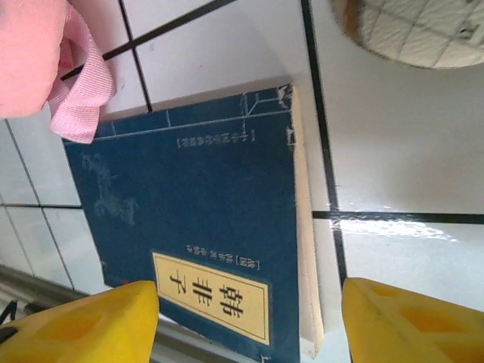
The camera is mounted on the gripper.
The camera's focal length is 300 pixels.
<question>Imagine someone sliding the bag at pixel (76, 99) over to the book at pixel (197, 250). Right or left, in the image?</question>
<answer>right</answer>
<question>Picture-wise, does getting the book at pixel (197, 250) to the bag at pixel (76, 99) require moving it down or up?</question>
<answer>up</answer>
